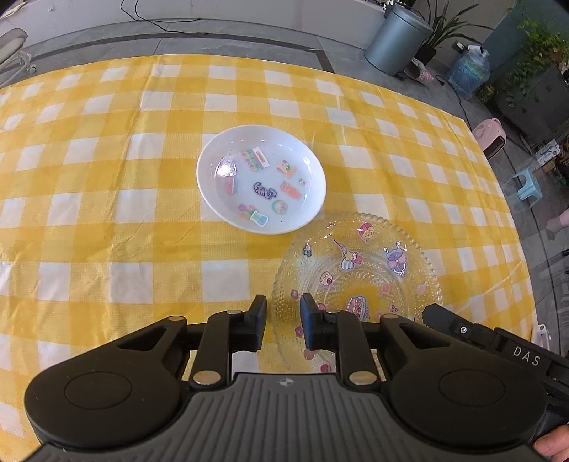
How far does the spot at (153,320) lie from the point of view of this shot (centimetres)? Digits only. 14.5
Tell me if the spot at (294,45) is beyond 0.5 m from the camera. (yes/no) yes
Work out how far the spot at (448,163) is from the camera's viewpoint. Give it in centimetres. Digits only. 30.8
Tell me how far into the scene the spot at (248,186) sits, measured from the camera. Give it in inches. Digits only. 7.7
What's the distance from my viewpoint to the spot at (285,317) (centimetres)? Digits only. 17.0
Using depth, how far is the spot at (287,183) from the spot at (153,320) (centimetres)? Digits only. 14.0
